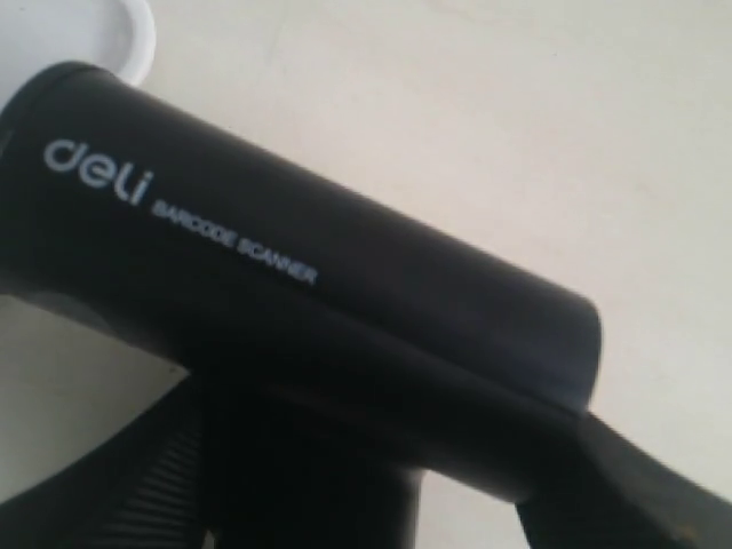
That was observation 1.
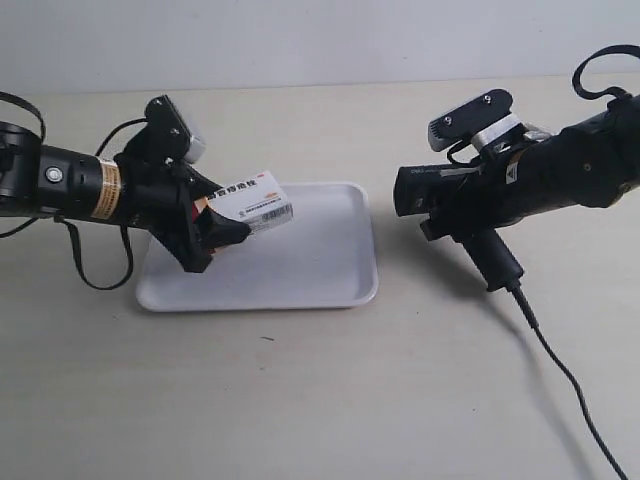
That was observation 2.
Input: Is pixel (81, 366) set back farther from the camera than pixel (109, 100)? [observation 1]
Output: Yes.
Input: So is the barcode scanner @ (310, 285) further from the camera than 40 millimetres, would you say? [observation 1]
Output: Yes.
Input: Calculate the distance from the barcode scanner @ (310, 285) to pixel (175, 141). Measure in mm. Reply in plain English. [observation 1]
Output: Somewhere around 33 millimetres.
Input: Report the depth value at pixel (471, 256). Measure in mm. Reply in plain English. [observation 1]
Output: 101 millimetres, roughly.
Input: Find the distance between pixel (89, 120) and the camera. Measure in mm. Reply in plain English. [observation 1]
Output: I'd estimate 91 millimetres.
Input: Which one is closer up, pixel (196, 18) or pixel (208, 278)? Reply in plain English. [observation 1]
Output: It's pixel (208, 278).
